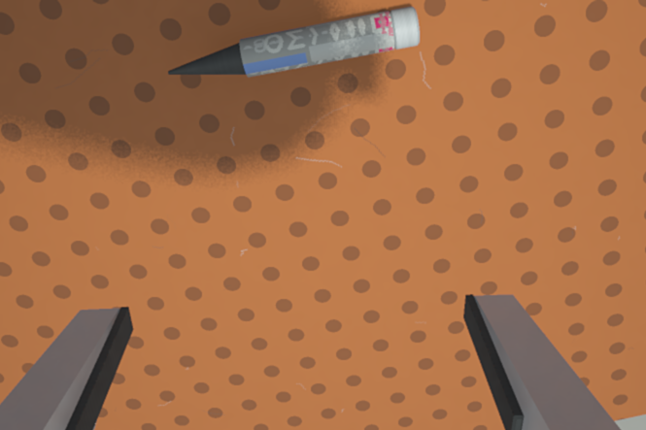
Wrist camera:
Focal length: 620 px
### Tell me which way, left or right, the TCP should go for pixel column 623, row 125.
right

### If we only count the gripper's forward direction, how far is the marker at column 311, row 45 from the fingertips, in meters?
0.178 meters

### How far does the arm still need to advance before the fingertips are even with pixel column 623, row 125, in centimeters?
19.7 centimeters

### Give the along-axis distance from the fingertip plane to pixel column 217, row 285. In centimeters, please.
20.1 centimeters

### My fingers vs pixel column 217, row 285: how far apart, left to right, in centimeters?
5.1 centimeters left

